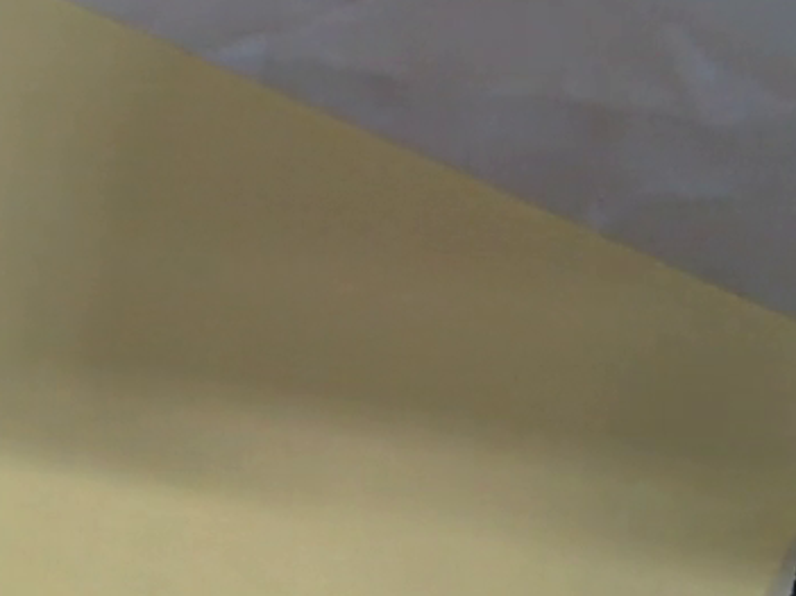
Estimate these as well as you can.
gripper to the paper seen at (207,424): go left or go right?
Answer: left
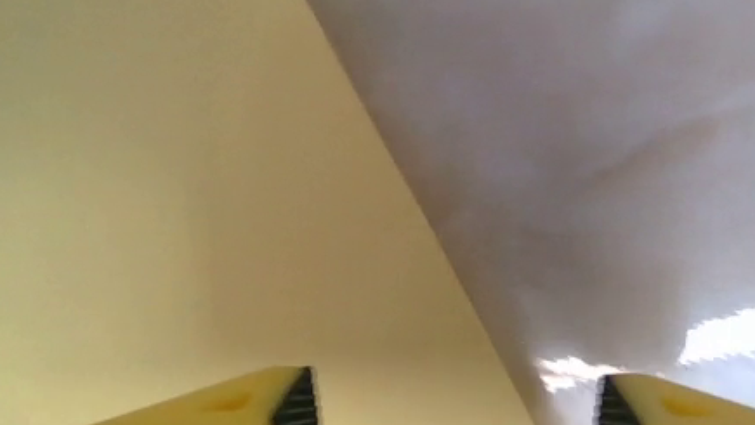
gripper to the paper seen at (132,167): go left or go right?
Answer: left
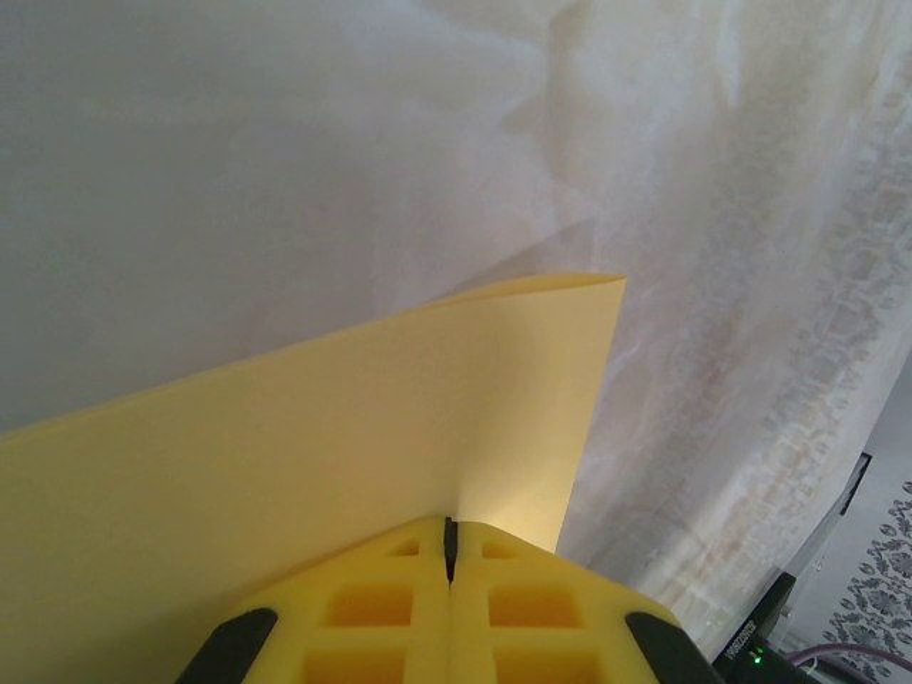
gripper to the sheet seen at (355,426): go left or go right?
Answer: left
